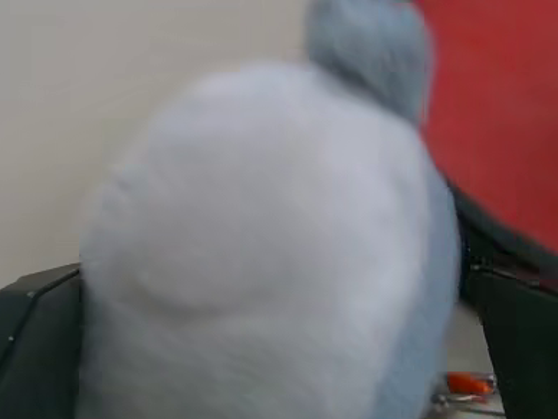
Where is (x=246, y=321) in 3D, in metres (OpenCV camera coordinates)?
(-0.005, 0.016, 0.080)

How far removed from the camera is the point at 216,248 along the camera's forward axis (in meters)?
0.082

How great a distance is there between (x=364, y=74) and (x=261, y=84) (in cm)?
1.9

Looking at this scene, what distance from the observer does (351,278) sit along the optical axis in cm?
8.2

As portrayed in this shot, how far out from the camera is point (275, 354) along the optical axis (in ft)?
0.256

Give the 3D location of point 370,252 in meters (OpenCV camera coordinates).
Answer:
(0.013, 0.006, 0.084)

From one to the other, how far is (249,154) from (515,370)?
0.052 m

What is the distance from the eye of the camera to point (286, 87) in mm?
95

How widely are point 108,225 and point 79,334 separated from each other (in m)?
0.018

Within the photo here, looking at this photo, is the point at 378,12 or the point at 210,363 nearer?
the point at 210,363

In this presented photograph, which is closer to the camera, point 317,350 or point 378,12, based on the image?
point 317,350

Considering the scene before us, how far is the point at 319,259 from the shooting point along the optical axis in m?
0.082

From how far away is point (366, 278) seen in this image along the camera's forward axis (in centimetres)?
8.2

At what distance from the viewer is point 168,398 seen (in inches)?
3.17

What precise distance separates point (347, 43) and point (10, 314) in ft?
0.227

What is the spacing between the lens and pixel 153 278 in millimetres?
83

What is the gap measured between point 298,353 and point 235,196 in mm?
25

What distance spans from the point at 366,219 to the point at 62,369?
49 millimetres

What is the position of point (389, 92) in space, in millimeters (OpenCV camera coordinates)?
(19, -20, 101)

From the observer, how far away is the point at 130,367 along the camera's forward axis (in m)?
0.083
